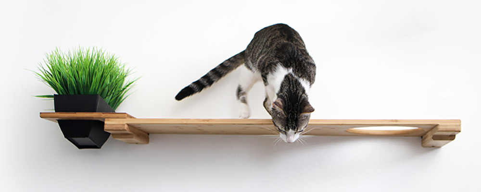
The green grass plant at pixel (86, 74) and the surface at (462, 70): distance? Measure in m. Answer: 1.01 m
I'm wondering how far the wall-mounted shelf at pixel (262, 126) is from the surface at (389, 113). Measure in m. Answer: 0.37 m
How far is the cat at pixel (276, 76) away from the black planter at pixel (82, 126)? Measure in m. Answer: 0.51 m
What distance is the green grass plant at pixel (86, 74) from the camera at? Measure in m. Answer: 1.25 m
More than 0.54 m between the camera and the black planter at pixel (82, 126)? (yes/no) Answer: Yes
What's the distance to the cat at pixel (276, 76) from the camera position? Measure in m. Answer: 1.18 m
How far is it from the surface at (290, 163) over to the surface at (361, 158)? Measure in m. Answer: 0.19 m
